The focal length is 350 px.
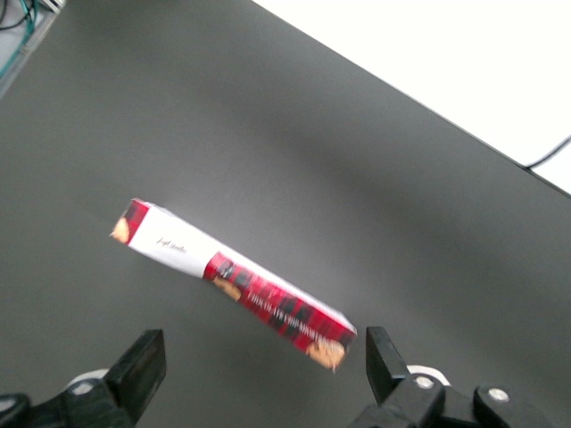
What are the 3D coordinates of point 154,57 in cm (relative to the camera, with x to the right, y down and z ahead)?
(-16.3, -19.8, 42.2)

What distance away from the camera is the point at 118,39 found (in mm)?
423

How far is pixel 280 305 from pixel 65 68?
15.21 inches

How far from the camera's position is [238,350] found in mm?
382

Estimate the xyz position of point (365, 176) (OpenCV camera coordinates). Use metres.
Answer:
(0.093, -0.051, 0.418)

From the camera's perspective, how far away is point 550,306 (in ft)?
1.32

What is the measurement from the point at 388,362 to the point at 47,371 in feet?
1.39

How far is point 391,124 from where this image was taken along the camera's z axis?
16.53 inches

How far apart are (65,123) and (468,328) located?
53.3cm

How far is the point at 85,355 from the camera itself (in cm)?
38.5

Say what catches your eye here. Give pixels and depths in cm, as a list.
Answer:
- red cookie box [235, 283]: 32.2 cm

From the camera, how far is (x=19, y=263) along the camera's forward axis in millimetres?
398

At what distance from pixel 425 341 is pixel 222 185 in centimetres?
29.4

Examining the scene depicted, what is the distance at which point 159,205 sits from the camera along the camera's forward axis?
397 millimetres

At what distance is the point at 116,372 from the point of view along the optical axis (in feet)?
0.38
